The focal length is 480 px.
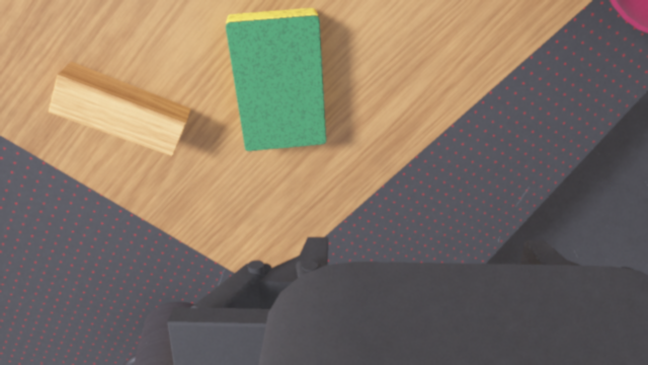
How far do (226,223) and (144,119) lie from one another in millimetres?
146

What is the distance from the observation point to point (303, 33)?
1.220 feet

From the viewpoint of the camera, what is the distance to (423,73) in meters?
0.431

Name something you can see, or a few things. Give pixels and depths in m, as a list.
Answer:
- block (117, 108): 0.385 m
- sponge (277, 78): 0.389 m

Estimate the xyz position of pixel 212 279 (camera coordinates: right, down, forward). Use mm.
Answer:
(-123, 107, 534)

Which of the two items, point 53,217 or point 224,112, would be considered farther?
point 53,217

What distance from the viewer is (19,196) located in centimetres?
45.5

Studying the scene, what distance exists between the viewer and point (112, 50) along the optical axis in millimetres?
392

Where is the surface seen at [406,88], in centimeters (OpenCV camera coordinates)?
(7.4, -8.4, 43.7)

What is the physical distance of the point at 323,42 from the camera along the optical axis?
406 mm

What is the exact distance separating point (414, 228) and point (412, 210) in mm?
25

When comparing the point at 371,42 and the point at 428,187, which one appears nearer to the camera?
the point at 371,42

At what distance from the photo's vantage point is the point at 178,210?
1.577 feet

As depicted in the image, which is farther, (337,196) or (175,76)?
(337,196)

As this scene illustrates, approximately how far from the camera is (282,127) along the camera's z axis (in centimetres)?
41.2

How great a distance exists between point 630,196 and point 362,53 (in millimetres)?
466

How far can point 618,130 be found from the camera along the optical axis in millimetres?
710

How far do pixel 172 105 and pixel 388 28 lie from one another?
0.193 m
